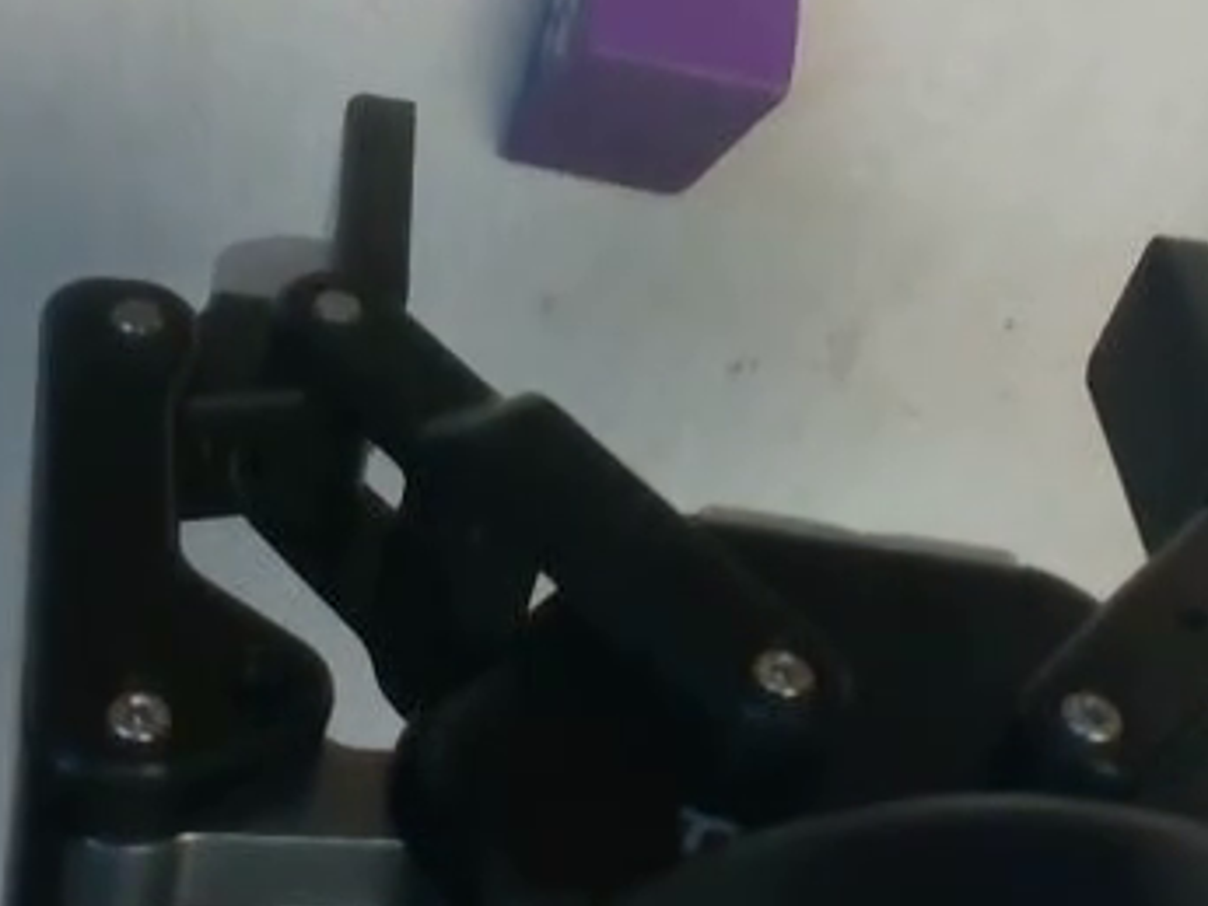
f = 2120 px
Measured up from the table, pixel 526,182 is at 0 cm.
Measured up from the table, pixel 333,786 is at 17 cm.
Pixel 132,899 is 18 cm above the table.
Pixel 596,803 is 19 cm above the table.
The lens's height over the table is 29 cm.
